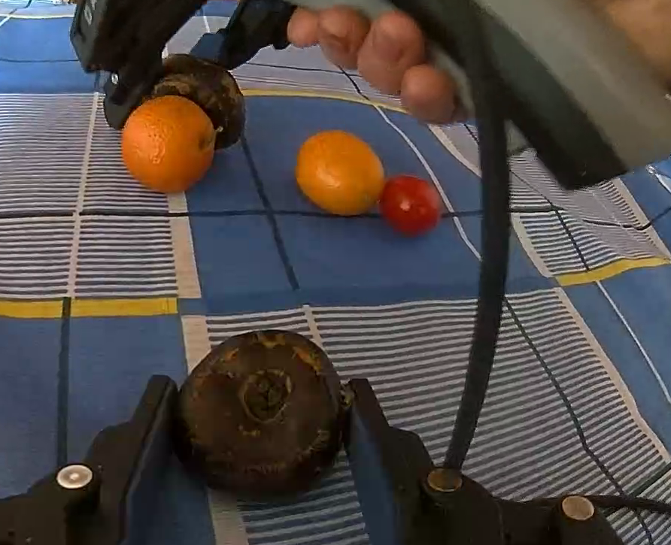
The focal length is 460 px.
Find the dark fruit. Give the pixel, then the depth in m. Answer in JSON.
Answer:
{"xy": [262, 415], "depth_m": 0.102}

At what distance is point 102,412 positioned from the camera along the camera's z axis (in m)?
0.108

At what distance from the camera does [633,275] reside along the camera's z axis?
0.244 meters

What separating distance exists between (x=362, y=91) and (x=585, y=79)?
9.58 inches

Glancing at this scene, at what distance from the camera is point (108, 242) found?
15.1 centimetres

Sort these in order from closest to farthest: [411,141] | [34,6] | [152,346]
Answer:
[152,346], [411,141], [34,6]

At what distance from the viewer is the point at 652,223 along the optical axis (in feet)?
1.017

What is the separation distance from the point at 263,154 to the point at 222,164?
0.93 inches

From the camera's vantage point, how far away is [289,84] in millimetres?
281

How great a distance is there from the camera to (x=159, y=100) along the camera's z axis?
0.165 meters

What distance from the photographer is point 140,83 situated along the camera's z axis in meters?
0.167

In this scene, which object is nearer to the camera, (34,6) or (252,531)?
(252,531)

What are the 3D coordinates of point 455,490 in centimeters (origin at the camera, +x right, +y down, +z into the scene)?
(2.3, 3.8, 7.4)

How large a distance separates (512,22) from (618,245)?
24.3 centimetres

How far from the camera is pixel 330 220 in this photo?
0.196m

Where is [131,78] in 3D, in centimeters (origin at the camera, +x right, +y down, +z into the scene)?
(-7.9, -7.8, 15.9)

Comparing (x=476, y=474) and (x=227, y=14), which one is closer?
(x=476, y=474)

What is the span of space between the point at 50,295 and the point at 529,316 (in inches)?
7.41
